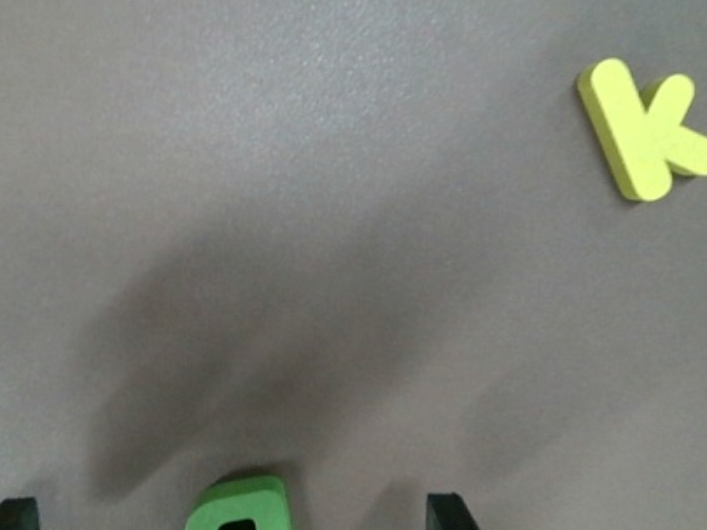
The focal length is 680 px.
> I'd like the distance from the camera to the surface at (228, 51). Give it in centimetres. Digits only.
15.1
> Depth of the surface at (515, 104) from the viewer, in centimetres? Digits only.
16.1
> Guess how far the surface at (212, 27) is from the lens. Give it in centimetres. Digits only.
15.0
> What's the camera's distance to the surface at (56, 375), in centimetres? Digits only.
15.4
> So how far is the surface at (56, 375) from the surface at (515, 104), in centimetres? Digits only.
12.5
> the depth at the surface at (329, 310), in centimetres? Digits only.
16.1
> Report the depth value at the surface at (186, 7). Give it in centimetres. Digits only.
14.9
